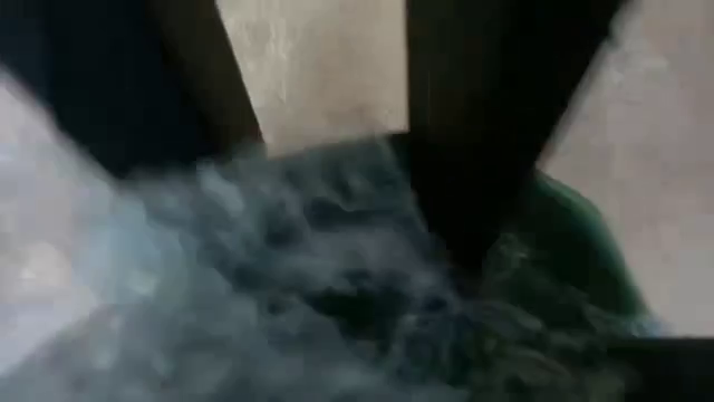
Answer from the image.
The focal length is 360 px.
* **the spot at pixel (18, 293) camera range (m):** 0.15
* **the spot at pixel (41, 161) depth from viewpoint (m):** 0.15
* **camera-to-spot at pixel (314, 79) distance (m):** 0.15
* **the spot at pixel (48, 266) distance to camera (m):** 0.15
* **the spot at pixel (644, 173) z-depth (m):** 0.16
* **sensor-to-spot at pixel (667, 229) distance (m):** 0.16
* **direct distance the spot at pixel (41, 161)–the spot at pixel (644, 173) (m):** 0.26
